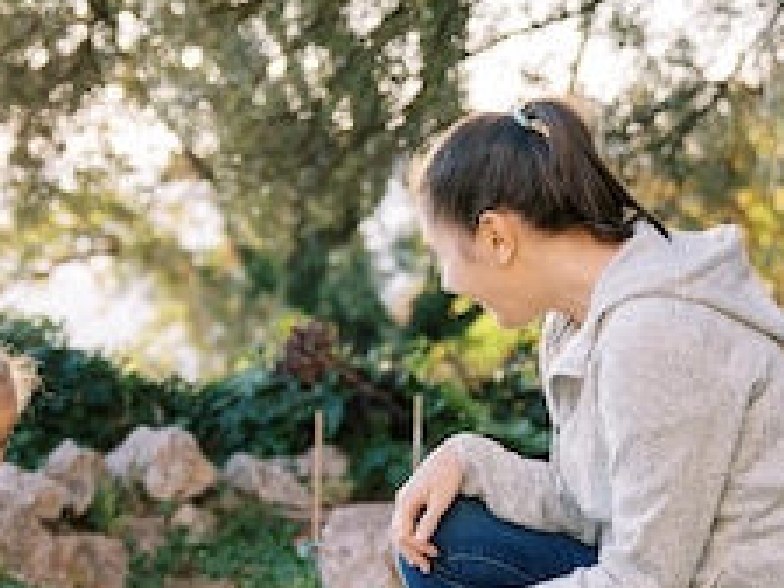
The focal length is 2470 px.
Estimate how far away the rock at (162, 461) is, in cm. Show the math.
Opposite edges: (107, 468), (217, 469)
True size ≈ 33.0 cm
Apparent size = sqrt((217 - 107)^2 + (469 - 468)^2) = 110 px
Depth = focal length * true size / apparent size = 2470 * 33.0 / 110 = 741.0 cm
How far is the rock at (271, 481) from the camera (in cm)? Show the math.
Opposite edges: (225, 462), (310, 504)
True size ≈ 29.4 cm
Apparent size = sqrt((310 - 225)^2 + (504 - 462)^2) = 95 px
Depth = focal length * true size / apparent size = 2470 * 29.4 / 95 = 764.4 cm
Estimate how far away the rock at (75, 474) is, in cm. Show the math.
Opposite edges: (57, 445), (98, 503)
True size ≈ 20.5 cm
Apparent size = sqrt((98 - 57)^2 + (503 - 445)^2) = 71 px
Depth = focal length * true size / apparent size = 2470 * 20.5 / 71 = 713.2 cm
